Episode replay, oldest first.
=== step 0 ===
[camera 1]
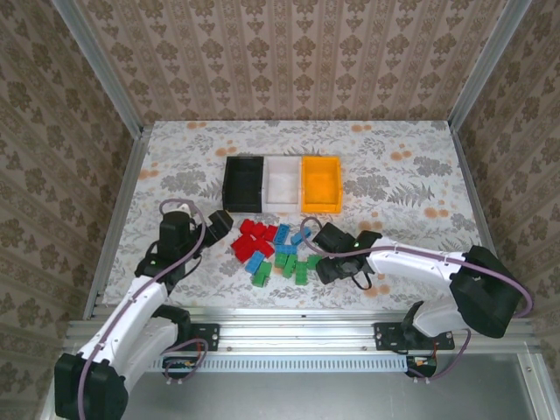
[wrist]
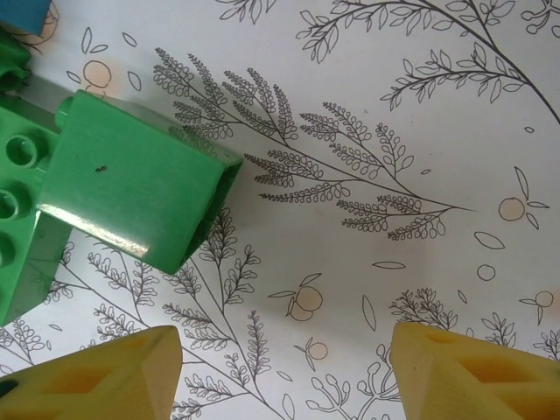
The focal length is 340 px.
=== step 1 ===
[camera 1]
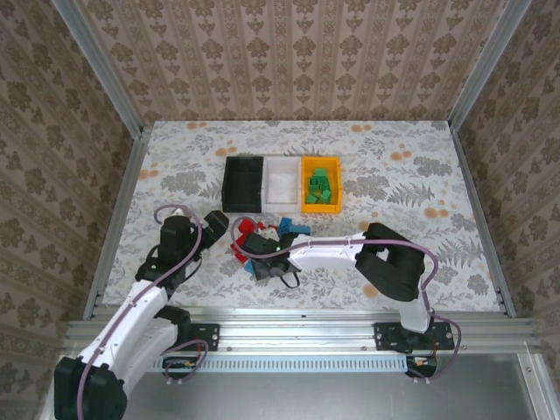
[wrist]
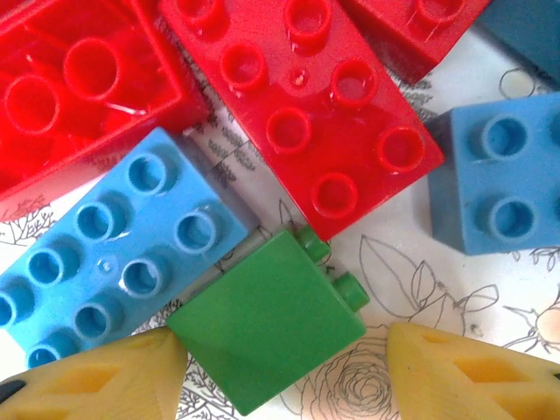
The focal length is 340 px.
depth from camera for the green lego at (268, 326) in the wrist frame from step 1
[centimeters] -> The green lego at (268, 326) in the wrist frame from step 1 sits about 8.3cm away.
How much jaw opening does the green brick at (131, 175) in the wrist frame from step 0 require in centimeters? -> Best guess: 3.9cm.
